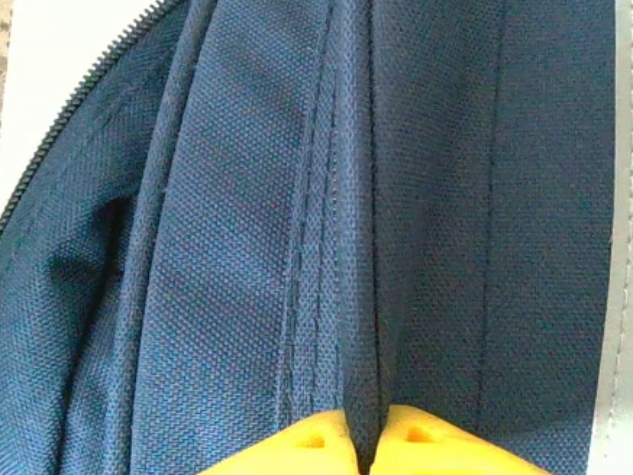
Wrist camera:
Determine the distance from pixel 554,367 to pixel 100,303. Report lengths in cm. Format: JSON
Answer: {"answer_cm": 9.4}
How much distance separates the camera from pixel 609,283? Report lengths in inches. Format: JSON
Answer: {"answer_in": 4.0}
